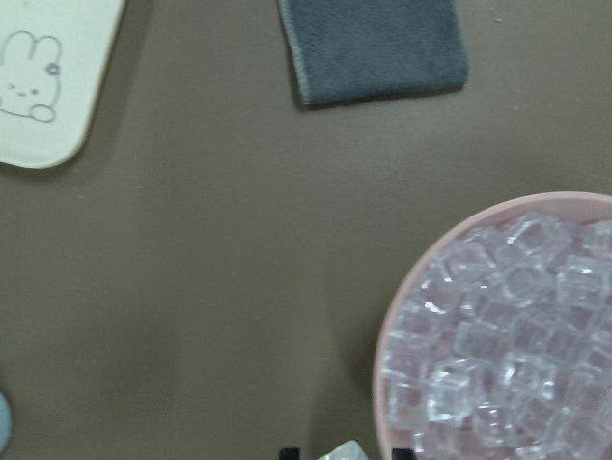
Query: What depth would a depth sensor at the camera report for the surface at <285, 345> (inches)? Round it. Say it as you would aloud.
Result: Twelve inches
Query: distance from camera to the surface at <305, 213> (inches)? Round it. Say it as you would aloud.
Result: Twelve inches
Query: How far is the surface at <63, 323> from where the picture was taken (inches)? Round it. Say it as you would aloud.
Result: Twelve inches
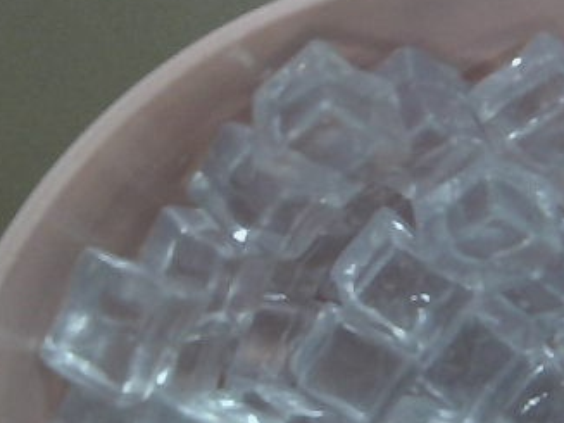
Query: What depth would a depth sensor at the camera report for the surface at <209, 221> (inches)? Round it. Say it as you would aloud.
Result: Seven inches
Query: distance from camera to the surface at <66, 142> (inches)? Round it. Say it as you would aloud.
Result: Nine inches
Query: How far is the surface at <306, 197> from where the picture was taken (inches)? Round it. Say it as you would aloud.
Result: Six inches
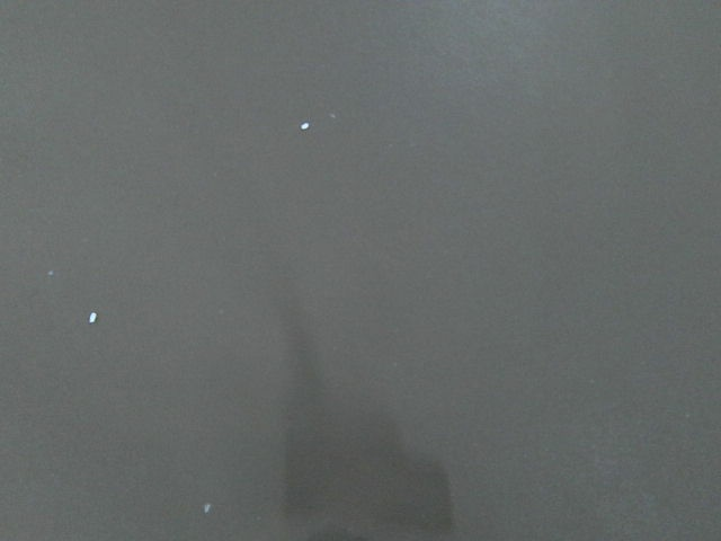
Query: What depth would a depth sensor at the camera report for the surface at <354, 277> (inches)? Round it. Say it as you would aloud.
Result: Seven inches
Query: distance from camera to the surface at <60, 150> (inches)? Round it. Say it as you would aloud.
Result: Seven inches
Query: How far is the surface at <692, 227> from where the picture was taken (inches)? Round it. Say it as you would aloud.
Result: Eight inches
